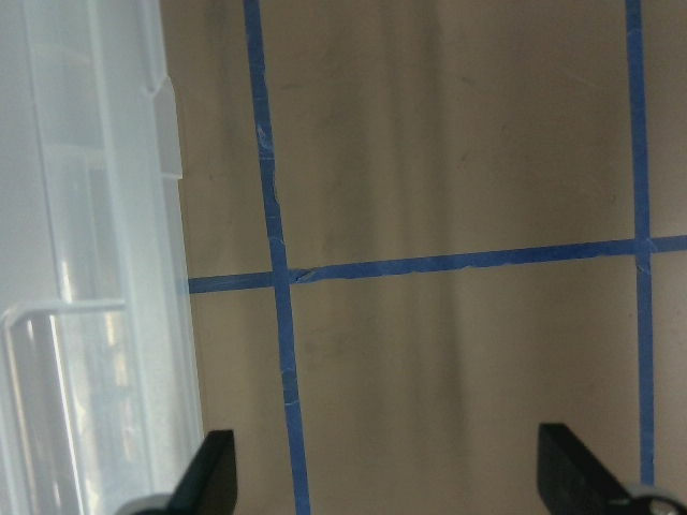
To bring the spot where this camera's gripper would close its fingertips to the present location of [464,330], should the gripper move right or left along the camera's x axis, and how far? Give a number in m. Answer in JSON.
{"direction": "right", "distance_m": 0.067}

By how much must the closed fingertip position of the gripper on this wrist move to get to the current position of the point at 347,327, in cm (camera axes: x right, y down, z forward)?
(-1.1, -1.1, 17.2)

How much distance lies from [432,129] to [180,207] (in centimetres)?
16.9

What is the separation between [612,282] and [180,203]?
0.288 meters

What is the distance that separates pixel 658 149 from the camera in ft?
1.055

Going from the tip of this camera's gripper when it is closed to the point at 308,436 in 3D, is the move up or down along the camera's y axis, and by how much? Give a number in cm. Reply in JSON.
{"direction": "down", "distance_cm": 6.4}

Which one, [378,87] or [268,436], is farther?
[268,436]

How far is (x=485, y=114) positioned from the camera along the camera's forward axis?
31.8 cm

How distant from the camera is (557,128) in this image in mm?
320

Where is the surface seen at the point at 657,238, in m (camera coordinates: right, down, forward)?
(0.205, -0.012, 0.328)

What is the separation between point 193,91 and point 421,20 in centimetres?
14.9

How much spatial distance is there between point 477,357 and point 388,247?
3.78 inches

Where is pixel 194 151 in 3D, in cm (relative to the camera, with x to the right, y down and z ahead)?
(-9.6, -6.8, 31.9)

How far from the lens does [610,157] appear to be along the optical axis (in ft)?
1.056

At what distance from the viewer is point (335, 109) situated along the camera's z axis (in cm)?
31.7

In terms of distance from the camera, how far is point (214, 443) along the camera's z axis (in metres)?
0.134

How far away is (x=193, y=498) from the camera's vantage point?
11.0 cm

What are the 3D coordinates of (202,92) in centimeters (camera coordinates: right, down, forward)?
(-9.0, -10.4, 31.5)

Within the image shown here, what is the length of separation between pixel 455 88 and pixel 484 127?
31 mm

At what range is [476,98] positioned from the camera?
317 millimetres

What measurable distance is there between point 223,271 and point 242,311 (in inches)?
1.14

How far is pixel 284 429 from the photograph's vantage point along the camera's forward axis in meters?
0.340

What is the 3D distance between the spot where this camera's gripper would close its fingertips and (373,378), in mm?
178
